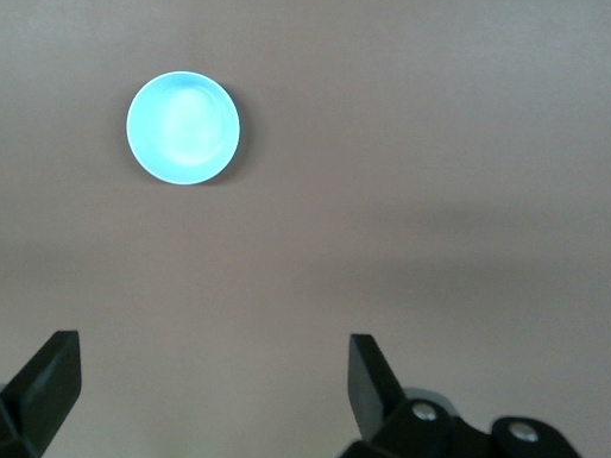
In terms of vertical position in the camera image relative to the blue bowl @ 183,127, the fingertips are further down.
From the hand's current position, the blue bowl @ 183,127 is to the left.
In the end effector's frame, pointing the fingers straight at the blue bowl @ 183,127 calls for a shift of 0.060 m left and 0.073 m up.
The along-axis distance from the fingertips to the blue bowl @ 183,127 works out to 0.370 m.
